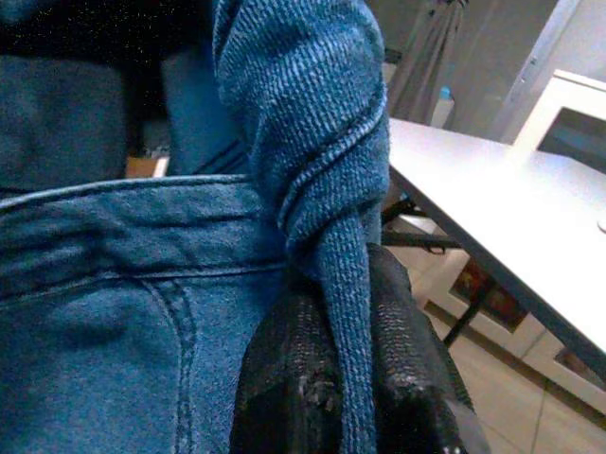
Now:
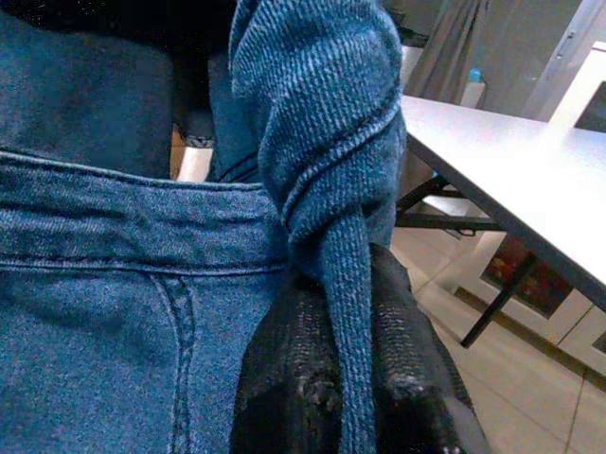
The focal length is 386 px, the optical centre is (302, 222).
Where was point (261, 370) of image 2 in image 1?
on the gripper
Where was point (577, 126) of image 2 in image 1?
[539, 149]
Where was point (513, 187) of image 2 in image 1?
[478, 213]
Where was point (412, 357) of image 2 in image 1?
on the gripper
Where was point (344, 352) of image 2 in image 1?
on the gripper
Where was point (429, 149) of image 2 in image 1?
[398, 172]
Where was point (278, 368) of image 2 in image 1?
on the gripper
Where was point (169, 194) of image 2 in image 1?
moved
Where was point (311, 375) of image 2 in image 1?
on the gripper
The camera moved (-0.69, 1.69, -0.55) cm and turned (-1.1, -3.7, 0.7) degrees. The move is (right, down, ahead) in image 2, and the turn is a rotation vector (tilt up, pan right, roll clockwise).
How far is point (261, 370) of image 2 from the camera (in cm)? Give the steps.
In image 1: it moves with the camera, so can't triangulate
Estimated depth: about 6.1 cm
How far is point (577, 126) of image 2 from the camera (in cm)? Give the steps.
In image 1: (539, 149)
Lens distortion: small
Corrected for the turn = (539, 149) rotated by (1.1, 3.7, -0.7) degrees = (575, 135)
Parallax in y = 135 - 126 = 9 px, too small to triangulate
Estimated depth: about 96.3 cm
